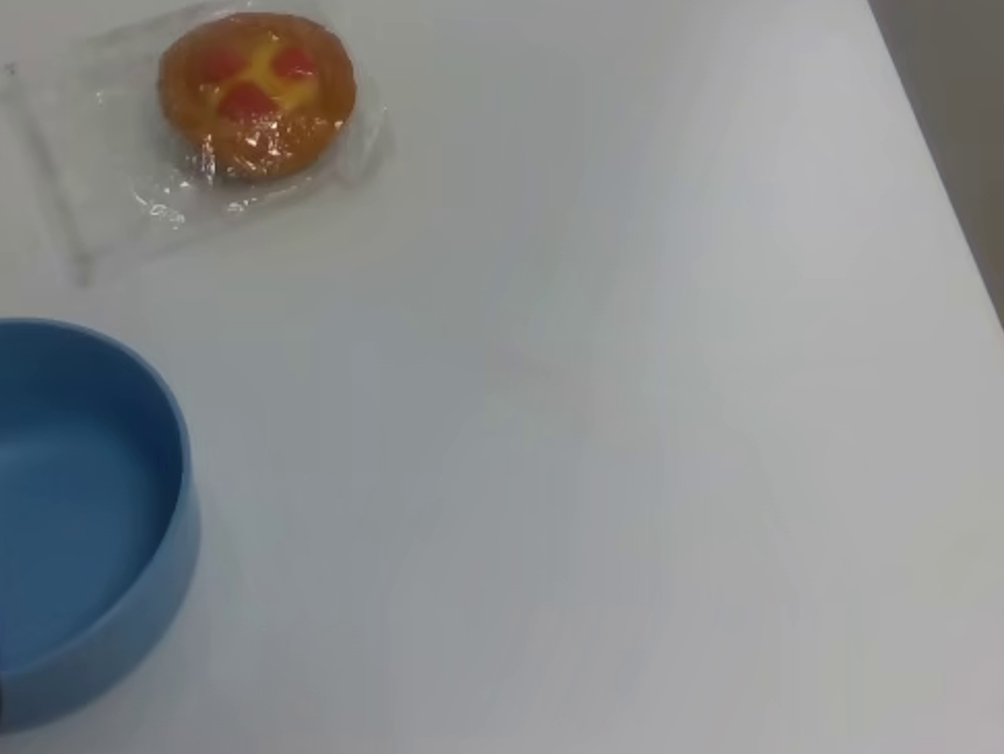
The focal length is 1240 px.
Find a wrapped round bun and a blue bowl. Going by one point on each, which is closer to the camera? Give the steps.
Wrapped round bun: at (257, 89), depth ≈ 45.9 cm
Blue bowl: at (11, 496), depth ≈ 38.8 cm
Compare the depths: 38.8 < 45.9
Answer: blue bowl
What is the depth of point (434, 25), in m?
0.53
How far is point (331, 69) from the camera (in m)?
0.47
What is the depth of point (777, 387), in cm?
42.7
